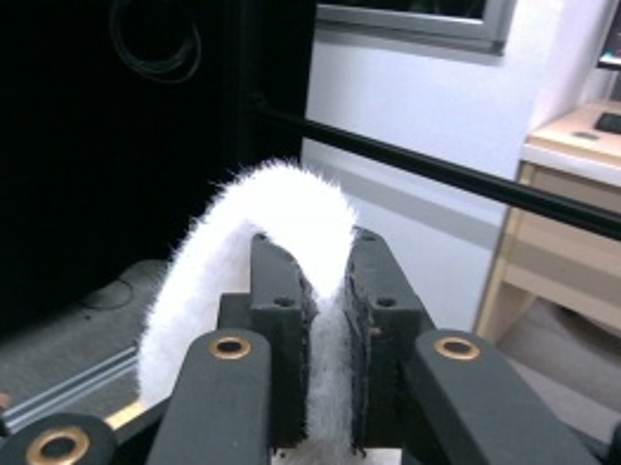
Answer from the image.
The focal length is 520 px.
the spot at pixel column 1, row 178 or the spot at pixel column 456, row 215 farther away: spot at pixel column 456, row 215
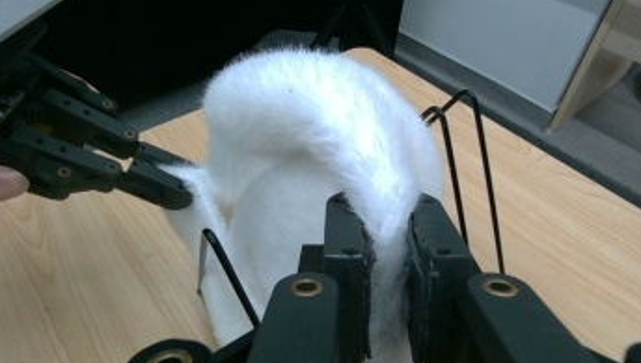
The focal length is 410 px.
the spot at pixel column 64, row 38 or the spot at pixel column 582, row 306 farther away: spot at pixel column 64, row 38
